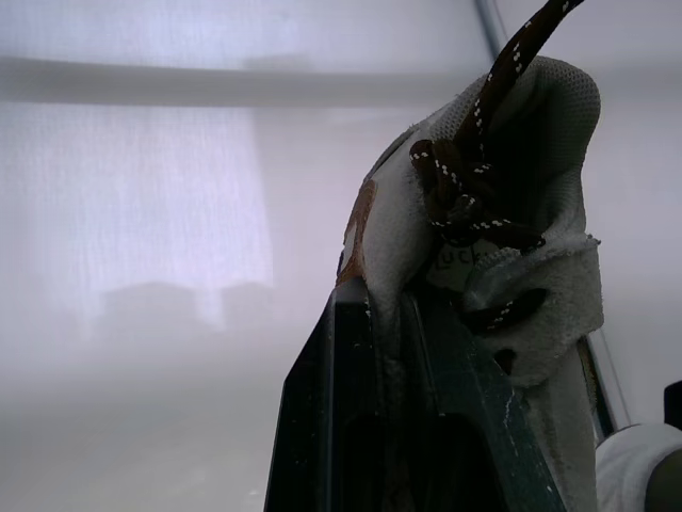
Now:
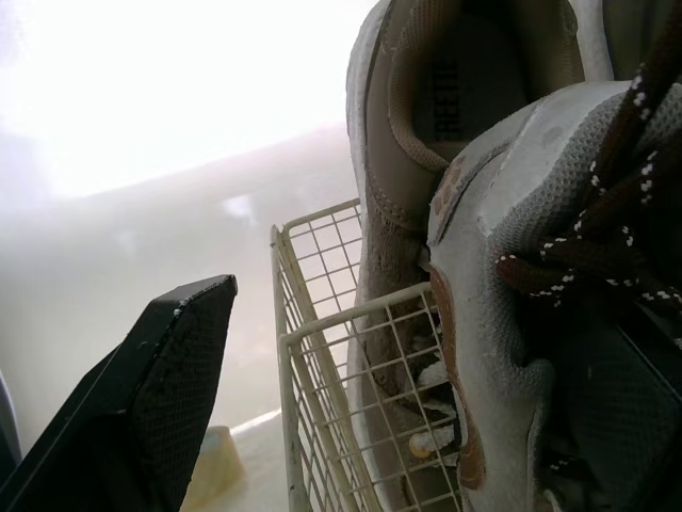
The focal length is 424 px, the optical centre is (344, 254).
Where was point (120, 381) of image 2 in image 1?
on the gripper
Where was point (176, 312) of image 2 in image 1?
on the gripper
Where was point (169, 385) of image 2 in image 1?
on the gripper
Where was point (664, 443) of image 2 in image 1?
on the gripper
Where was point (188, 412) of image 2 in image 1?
on the gripper
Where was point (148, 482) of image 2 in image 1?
on the gripper
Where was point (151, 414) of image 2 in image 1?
on the gripper
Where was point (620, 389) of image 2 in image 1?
on the gripper
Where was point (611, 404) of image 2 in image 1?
on the gripper
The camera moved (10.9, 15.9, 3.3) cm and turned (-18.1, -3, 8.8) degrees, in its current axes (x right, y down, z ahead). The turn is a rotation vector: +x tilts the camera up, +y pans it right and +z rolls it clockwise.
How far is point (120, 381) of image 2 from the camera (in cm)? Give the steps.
In image 1: it moves with the camera, so can't triangulate
Depth ≈ 6.1 cm
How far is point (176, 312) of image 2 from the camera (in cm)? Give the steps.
In image 1: it moves with the camera, so can't triangulate
Depth ≈ 7.2 cm
